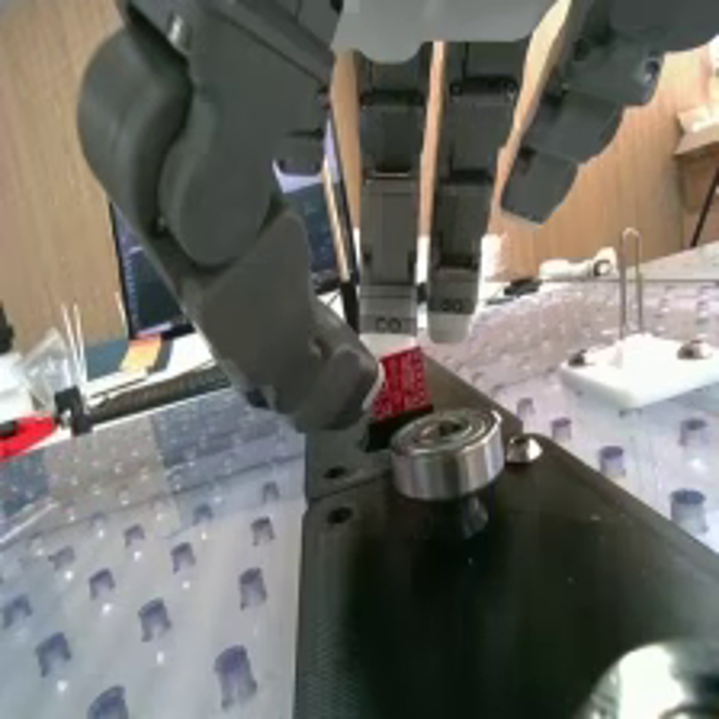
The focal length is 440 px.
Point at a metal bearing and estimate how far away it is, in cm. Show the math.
Location: (447, 454)
Opposite edges: (393, 454), (502, 454)
Span in the image = 502 - 393 = 109 px
Real span ≈ 2.2 cm
Depth = focal length * real span / span in the image = 440 * 2.2 / 109 = 8.9 cm
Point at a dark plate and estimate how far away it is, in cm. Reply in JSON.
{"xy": [479, 595], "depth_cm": 7.5}
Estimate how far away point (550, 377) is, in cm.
19.0
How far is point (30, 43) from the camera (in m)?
2.416
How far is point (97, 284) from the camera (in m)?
2.533
